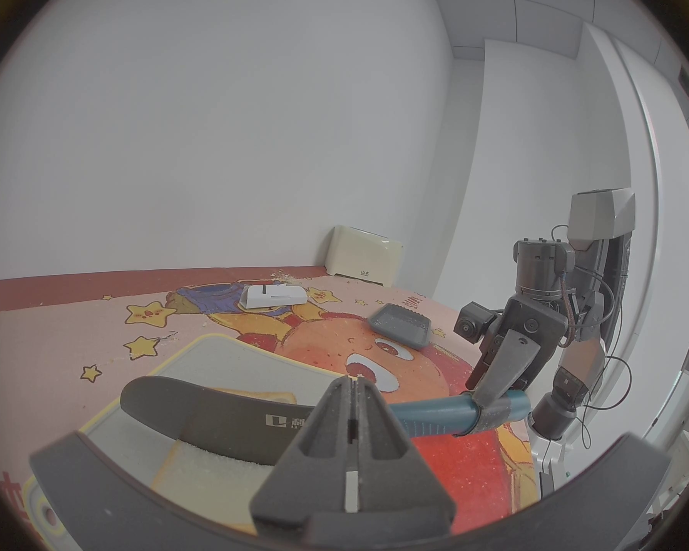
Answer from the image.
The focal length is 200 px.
Range to the surface at column 332, row 335?
[A] 277 millimeters [B] 110 millimeters [C] 175 millimeters

[A]

Give me the range from the camera to the surface at column 327, row 255.
[A] 179 millimeters [B] 279 millimeters [C] 434 millimeters [D] 677 millimeters

[D]

Would you say the surface at column 294, row 381 is behind the surface at column 399, row 199, depth-wise, from the camera's view?
[A] Yes [B] No

[B]

